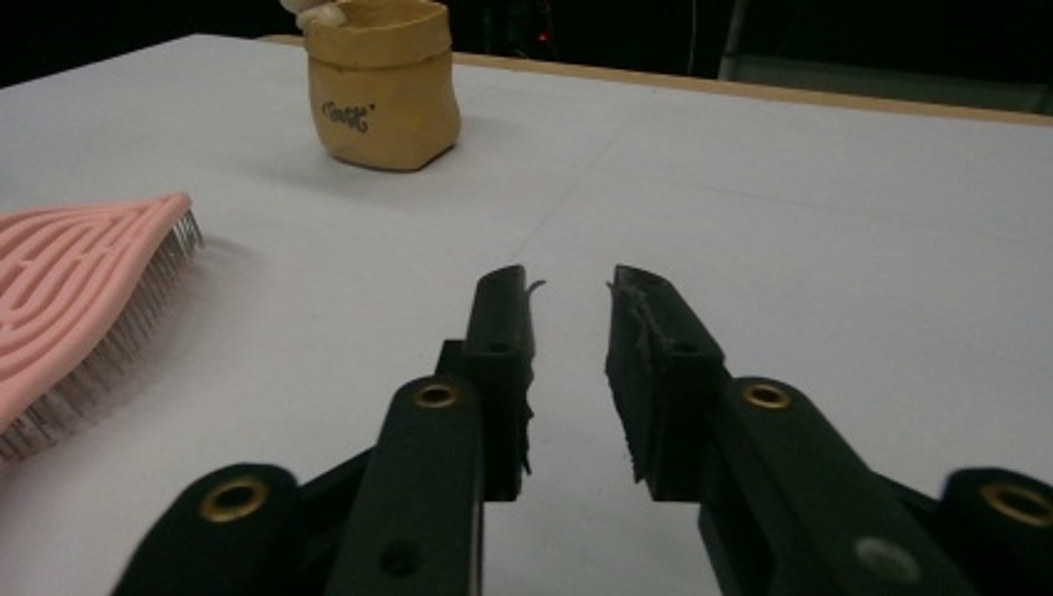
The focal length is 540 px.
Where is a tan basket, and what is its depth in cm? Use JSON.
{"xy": [386, 112], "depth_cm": 28.1}
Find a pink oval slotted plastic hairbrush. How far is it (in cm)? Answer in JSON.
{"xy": [93, 257], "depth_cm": 18.7}
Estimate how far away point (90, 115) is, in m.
0.392
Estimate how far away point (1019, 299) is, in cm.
20.2
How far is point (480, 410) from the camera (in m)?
0.070
